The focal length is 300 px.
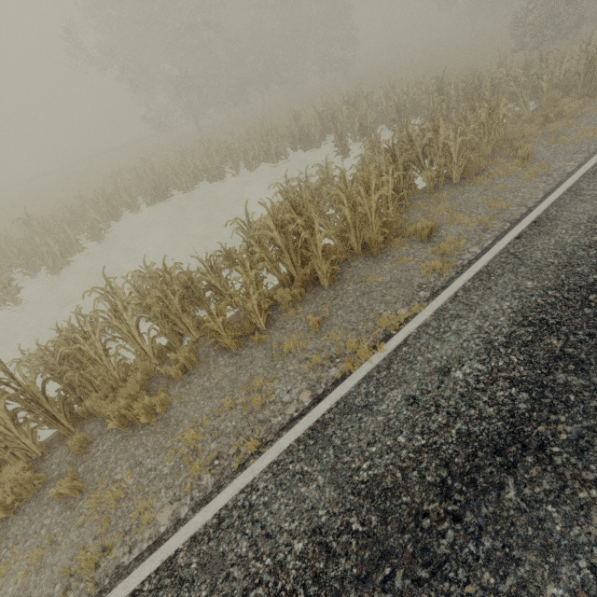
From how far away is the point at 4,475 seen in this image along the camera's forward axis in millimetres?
4391

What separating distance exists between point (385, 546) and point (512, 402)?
7.15 ft

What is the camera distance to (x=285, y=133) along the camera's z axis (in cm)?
1838

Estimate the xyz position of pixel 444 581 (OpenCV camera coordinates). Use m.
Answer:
(1.27, 2.46, 2.59)

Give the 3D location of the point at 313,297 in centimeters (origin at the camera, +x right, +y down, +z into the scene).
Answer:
(33, -3, 646)

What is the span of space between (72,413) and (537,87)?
67.4 ft

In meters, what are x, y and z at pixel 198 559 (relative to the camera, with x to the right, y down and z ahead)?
(-1.09, 2.83, 3.24)

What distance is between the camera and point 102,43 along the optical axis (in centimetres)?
2350

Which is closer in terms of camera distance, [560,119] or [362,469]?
[362,469]

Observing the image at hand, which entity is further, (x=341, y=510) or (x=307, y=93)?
(x=307, y=93)

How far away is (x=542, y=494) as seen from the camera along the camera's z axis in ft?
9.36

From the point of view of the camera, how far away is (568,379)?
11.8 ft

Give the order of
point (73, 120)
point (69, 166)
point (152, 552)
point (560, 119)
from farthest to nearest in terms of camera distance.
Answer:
point (73, 120)
point (69, 166)
point (560, 119)
point (152, 552)

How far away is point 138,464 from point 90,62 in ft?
105

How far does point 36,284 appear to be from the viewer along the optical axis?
12.7 metres

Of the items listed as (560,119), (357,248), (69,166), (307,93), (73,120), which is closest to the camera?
(357,248)

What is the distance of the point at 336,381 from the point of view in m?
4.64

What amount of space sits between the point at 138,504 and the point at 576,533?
15.9 ft

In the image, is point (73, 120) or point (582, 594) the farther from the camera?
point (73, 120)

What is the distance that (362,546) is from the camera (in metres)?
2.93

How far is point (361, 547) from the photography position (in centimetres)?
292
